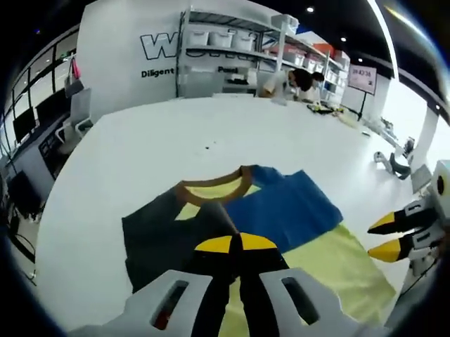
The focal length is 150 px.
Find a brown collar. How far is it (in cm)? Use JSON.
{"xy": [242, 172], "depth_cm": 28.4}
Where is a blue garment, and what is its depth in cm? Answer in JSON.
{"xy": [290, 212], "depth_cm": 21.8}
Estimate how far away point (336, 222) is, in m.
0.195
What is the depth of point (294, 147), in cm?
41.1
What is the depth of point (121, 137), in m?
0.386
